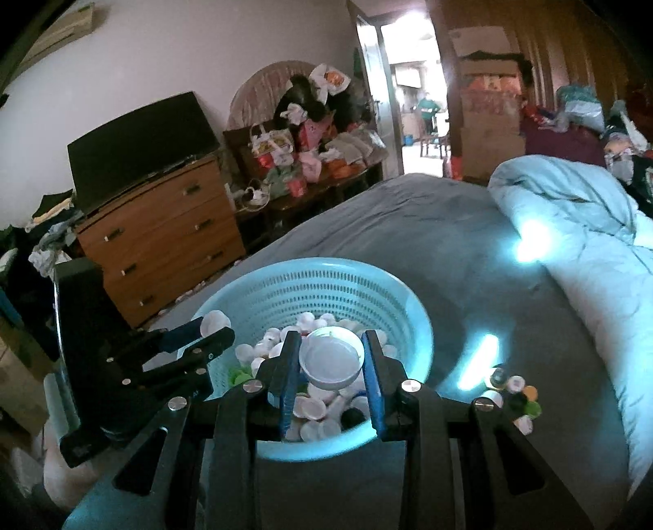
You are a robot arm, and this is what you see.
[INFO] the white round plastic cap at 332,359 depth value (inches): 5
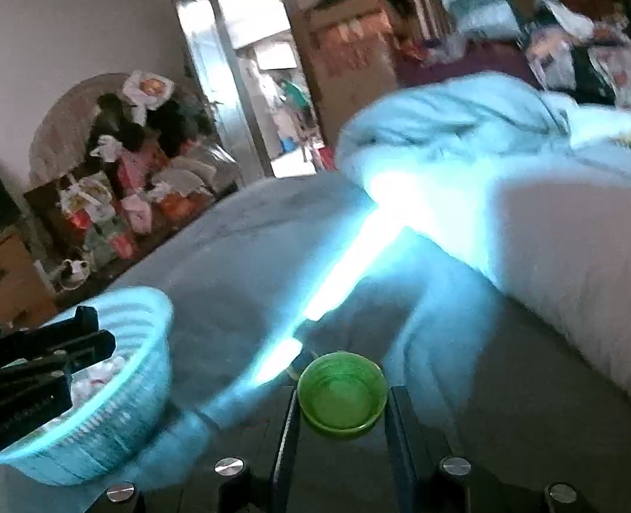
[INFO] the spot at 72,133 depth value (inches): 63
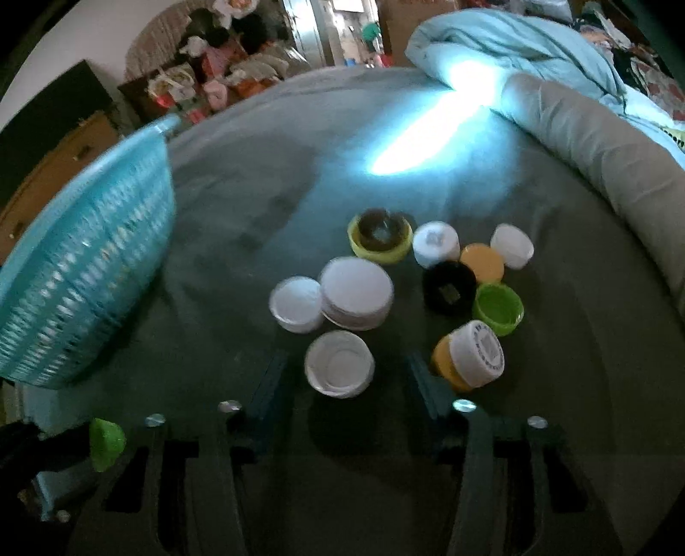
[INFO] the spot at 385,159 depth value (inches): 10
